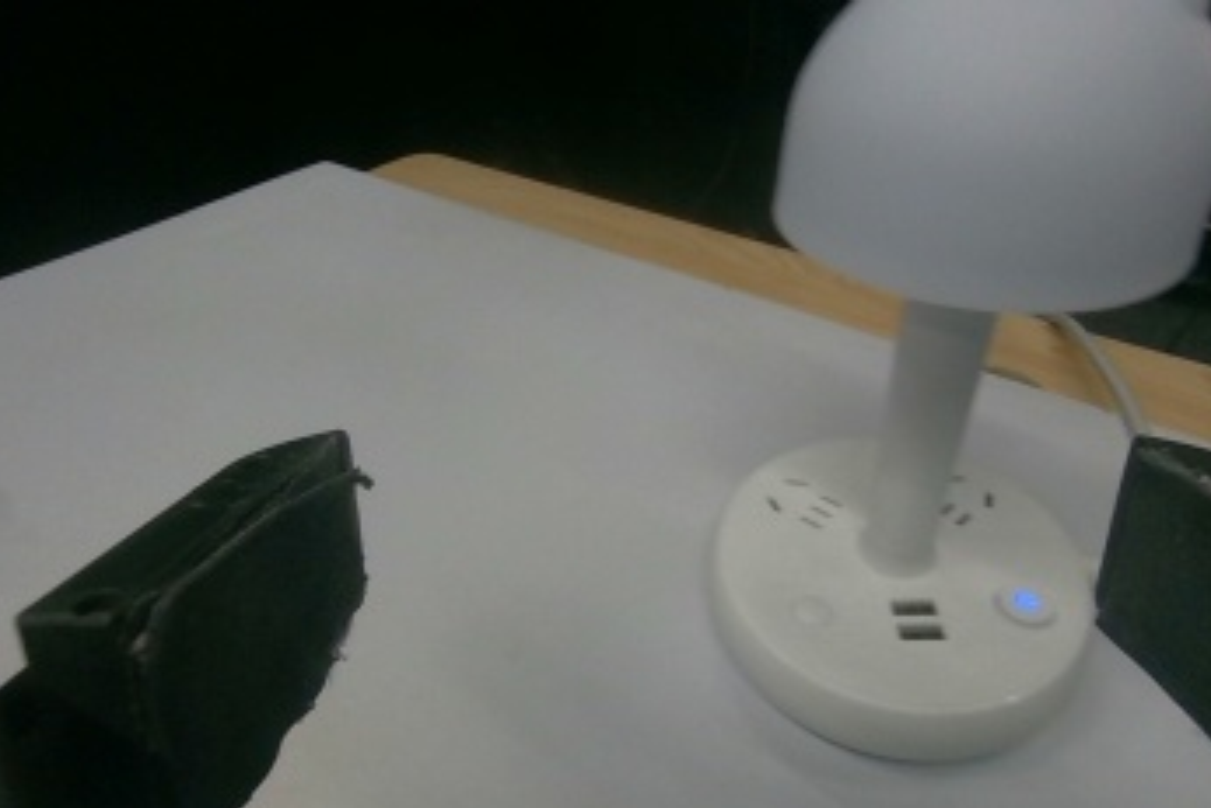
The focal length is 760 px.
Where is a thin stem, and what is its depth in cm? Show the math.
Pixel: (922, 435)
Edges: (883, 429), (957, 448)
Span in the image = √((957 − 883)² + (448 − 429)²) = 76 px
Real span ≈ 2.0 cm
Depth = focal length × real span ÷ span in the image = 760 × 2.0 ÷ 76 = 20.0 cm
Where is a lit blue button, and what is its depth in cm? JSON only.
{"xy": [1023, 606], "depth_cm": 22.3}
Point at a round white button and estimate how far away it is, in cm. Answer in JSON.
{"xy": [810, 613], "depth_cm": 22.7}
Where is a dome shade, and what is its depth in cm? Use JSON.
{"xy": [1002, 141], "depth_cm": 13.7}
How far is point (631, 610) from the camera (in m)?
0.266
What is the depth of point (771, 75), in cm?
161.8
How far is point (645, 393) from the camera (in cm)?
36.5
